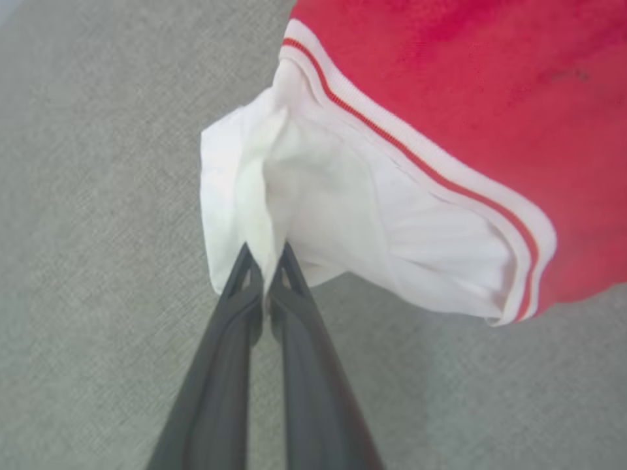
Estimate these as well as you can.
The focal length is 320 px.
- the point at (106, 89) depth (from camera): 6.9 inches
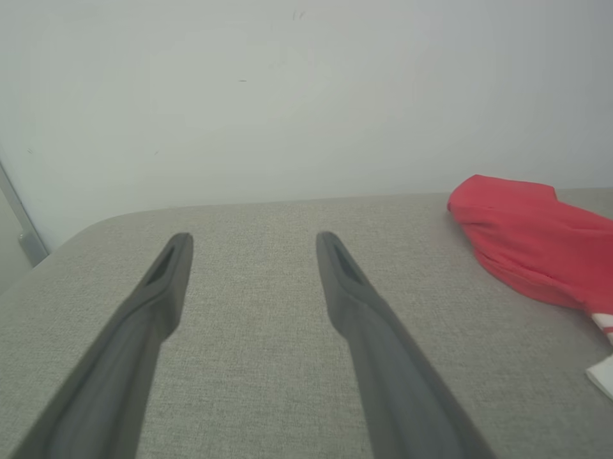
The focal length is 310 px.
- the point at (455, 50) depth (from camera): 20.9 inches
